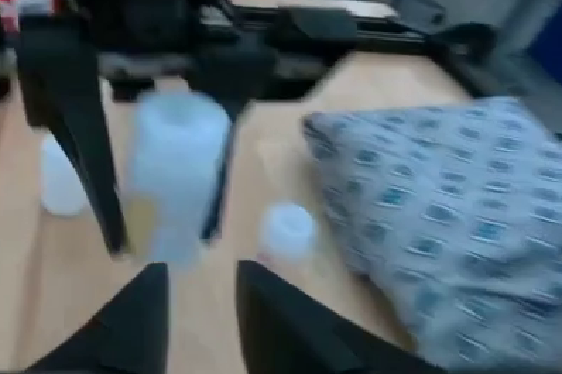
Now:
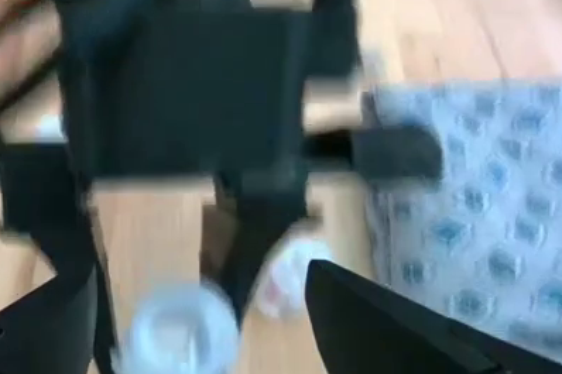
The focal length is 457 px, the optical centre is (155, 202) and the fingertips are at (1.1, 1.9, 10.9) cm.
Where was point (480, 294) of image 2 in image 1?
[430, 235]
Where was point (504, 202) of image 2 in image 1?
[428, 173]
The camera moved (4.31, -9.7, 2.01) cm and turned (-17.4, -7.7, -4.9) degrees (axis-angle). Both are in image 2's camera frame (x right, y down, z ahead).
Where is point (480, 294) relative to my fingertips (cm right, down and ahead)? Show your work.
Match in image 1: (430, 235)
Lens distortion: small
With the camera's turn undone = (430, 235) rotated by (17.4, 7.7, 4.9) degrees = (530, 120)
Parallax in y = 120 - 294 = -174 px
Pixels from centre = 120 - 202 = -82 px
Depth = (focal length * move down - pixels from centre * move ahead) / parallax = (457 * (-9.7) - (-82) * 2.01) / (-174) = (-4432.9 - (-164.82)) / (-174) = -4268.08 / (-174) = 24.5 cm
Right of the camera ~ 17.7 cm
Down from the camera ~ 5.0 cm
From the fingertips = (right, down, depth) - fingertips = (17.7, 5.0, 24.5) - (1.1, 1.9, 10.9) = (16.6, 3.1, 13.6) cm
Would closing now pinch that exact spot? no
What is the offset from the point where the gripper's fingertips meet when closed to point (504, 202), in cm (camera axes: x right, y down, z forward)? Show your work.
Match in image 1: (428, 173)
Lens distortion: small
With the camera's turn undone = (428, 173) rotated by (17.4, 7.7, 4.9) degrees = (550, 47)
Parallax in y = 47 - 202 = -155 px
Pixels from centre = 47 - 202 = -155 px
Depth = (focal length * move down - pixels from centre * move ahead) / parallax = (457 * (-9.7) - (-155) * 2.01) / (-155) = (-4432.9 - (-311.55)) / (-155) = -4121.35 / (-155) = 26.6 cm
Right of the camera ~ 20.6 cm
Down from the camera ~ 0.0 cm
From the fingertips = (right, down, depth) - fingertips = (20.6, 0.0, 26.6) - (1.1, 1.9, 10.9) = (19.5, -1.9, 15.7) cm
Would closing now pinch that exact spot? no
